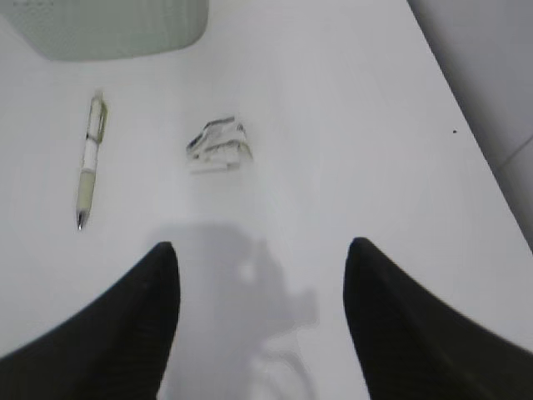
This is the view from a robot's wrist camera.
In the camera on the hand, the pen holder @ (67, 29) is how much up or down from the gripper center line? [cm]
=> 4.6 cm up
Give me the side offset to the pen holder, measured from the fingertips. [cm]
=> 17.9 cm to the left
In the direction the gripper is pointing, how far off is the pen holder? [cm]
=> Approx. 32.0 cm
